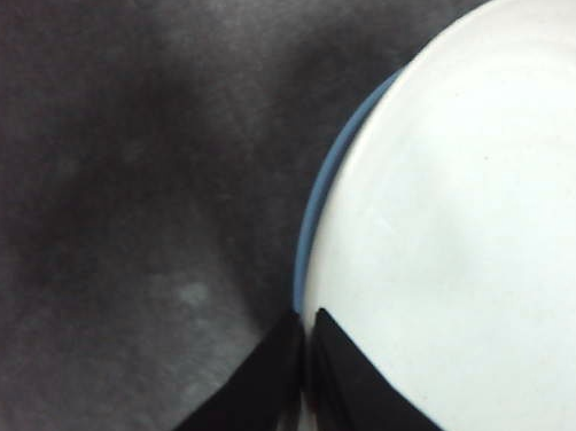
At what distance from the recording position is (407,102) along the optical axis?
14.6cm

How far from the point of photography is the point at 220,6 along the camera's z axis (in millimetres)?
193

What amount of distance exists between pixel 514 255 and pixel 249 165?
95 mm

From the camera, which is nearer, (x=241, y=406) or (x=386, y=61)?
(x=241, y=406)

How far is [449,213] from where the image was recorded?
0.155 m

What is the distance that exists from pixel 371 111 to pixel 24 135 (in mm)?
110

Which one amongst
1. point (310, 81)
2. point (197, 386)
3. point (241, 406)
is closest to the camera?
point (241, 406)

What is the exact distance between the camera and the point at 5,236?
16.4cm

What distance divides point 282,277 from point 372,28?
0.108 meters

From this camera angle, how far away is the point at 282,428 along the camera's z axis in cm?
9.2

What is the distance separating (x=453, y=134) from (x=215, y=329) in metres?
0.101

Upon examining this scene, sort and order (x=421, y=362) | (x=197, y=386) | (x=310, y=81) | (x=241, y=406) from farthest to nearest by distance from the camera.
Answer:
(x=310, y=81), (x=197, y=386), (x=421, y=362), (x=241, y=406)

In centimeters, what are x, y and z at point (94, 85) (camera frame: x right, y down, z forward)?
(-6.5, -4.4, 17.7)

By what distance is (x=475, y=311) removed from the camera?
158mm

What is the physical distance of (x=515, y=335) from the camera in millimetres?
163

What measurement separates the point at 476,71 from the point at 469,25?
14mm

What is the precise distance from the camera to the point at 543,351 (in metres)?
0.167

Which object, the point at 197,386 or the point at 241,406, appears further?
the point at 197,386

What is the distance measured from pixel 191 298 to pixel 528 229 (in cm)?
11.3

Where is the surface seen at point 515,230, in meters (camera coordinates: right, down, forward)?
(0.072, 0.005, 0.163)

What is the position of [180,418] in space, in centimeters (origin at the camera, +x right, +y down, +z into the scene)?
(-3.5, 6.6, 17.3)

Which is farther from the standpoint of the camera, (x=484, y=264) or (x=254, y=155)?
(x=254, y=155)

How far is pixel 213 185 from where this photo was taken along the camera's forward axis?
0.185 metres
